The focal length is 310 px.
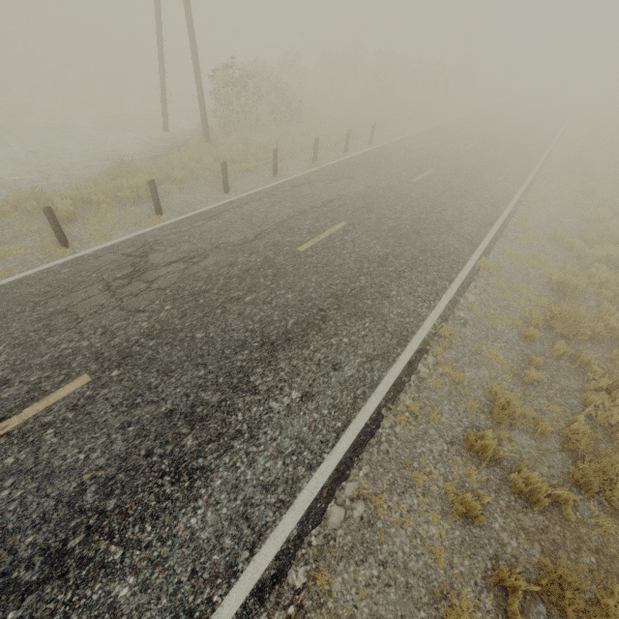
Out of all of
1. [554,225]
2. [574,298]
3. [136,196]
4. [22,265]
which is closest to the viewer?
[22,265]

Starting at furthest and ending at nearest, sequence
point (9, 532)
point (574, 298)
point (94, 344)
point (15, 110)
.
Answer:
1. point (15, 110)
2. point (574, 298)
3. point (94, 344)
4. point (9, 532)

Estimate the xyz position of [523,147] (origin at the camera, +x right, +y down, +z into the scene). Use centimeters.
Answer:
(1312, -992, 1895)

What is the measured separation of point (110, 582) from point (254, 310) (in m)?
4.22

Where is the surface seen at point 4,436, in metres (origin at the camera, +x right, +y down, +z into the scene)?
(-3.99, 1.66, 4.04)

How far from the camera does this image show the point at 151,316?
5836 mm

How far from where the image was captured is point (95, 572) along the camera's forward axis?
3.21 metres

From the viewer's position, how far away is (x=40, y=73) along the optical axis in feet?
87.7

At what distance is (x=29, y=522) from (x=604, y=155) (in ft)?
97.4

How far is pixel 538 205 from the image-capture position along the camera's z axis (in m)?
12.6

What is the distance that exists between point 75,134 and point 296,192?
12.4m

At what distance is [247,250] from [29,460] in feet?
18.2

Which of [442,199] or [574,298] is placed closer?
[574,298]

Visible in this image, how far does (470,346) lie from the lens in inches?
253

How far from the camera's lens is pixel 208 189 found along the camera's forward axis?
1094cm

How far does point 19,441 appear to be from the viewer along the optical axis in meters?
4.02

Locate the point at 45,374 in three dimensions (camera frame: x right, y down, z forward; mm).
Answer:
(-4052, 1004, 4758)

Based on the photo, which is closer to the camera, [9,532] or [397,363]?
[9,532]

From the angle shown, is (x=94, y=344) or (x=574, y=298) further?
(x=574, y=298)

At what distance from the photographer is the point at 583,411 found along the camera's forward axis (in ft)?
18.1
